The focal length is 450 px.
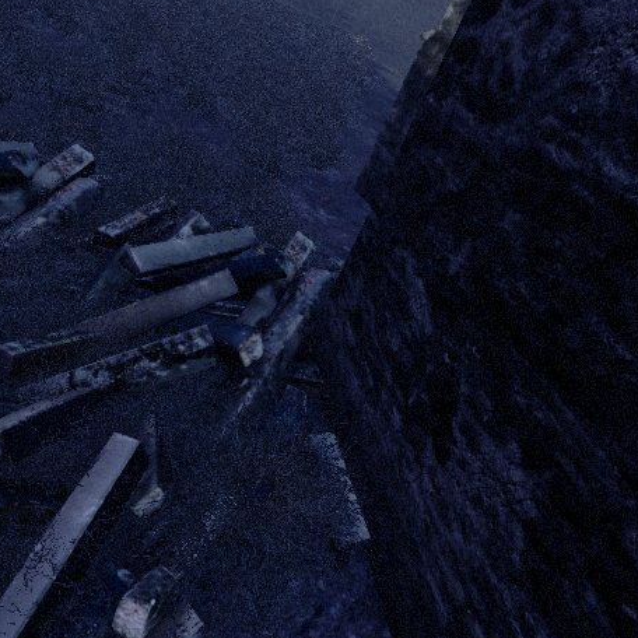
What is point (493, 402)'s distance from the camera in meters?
1.89

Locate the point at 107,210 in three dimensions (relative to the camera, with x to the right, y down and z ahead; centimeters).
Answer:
(-172, -89, 384)

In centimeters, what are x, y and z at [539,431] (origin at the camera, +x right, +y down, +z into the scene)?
(85, 43, 166)

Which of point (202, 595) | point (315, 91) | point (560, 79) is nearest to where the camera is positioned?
point (560, 79)

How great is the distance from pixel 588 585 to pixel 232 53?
9.94m

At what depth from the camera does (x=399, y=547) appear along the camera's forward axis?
246 centimetres

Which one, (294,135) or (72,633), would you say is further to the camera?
(294,135)

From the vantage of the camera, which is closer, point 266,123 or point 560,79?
point 560,79

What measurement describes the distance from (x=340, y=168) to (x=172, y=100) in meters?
2.63

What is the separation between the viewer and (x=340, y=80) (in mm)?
9586

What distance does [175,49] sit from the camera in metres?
7.12

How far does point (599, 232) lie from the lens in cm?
150

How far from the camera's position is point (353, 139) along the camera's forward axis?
8.73 m

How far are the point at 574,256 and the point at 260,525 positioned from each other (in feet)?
6.65

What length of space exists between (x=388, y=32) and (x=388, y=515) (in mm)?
22163

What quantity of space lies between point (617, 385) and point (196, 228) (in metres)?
3.47

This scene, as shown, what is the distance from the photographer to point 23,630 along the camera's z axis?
1777 millimetres

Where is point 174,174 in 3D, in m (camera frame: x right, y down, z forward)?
(-1.44, -1.46, 4.67)

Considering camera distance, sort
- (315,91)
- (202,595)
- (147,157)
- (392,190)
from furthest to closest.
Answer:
(315,91) → (147,157) → (392,190) → (202,595)

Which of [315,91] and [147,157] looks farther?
[315,91]

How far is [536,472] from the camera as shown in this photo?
1.66 m

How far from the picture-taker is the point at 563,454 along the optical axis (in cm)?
156

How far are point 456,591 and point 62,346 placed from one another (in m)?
2.42
